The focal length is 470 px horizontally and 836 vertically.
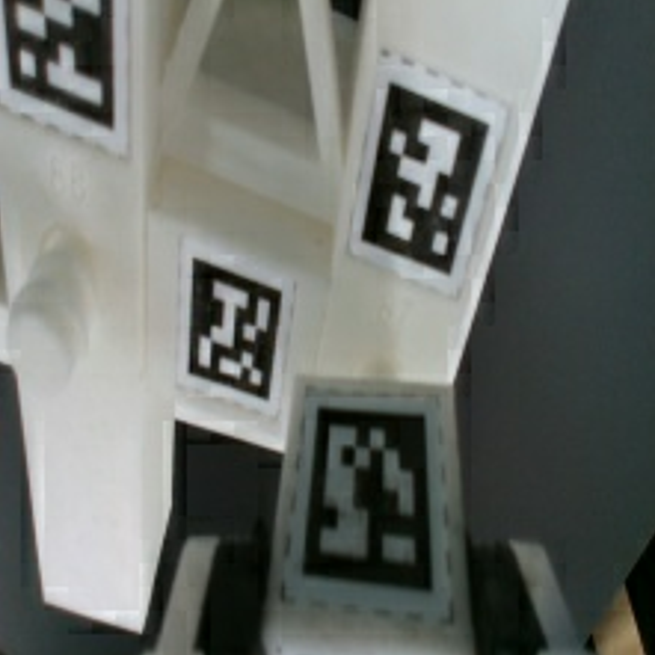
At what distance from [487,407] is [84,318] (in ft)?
0.658

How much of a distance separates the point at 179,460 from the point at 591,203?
0.226 m

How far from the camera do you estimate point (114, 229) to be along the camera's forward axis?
0.335ft

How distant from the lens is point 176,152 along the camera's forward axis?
0.345 ft

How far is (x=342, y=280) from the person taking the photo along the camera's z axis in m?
0.106

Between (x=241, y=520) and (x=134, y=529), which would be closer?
(x=134, y=529)

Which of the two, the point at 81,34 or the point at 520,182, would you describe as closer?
the point at 81,34

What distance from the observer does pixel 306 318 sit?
0.359ft

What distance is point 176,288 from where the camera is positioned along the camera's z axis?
0.354ft

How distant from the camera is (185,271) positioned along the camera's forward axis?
106 millimetres

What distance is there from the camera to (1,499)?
0.294 m

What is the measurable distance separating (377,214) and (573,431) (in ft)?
0.649

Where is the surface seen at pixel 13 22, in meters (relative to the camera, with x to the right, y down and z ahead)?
(-0.058, -0.032, 0.087)

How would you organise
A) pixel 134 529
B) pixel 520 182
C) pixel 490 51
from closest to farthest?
1. pixel 490 51
2. pixel 134 529
3. pixel 520 182

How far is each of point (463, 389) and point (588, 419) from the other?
6.7 centimetres

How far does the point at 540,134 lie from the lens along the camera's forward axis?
0.191 metres

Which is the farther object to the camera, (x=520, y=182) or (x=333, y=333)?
(x=520, y=182)

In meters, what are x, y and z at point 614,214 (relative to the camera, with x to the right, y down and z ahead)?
(0.125, -0.028, 0.203)

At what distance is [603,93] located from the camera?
0.184 metres

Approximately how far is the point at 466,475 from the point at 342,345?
178 mm

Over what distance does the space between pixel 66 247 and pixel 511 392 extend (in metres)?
0.209

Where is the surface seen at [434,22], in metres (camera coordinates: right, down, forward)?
(0.020, -0.032, 0.086)

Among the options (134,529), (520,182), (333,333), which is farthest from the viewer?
(520,182)
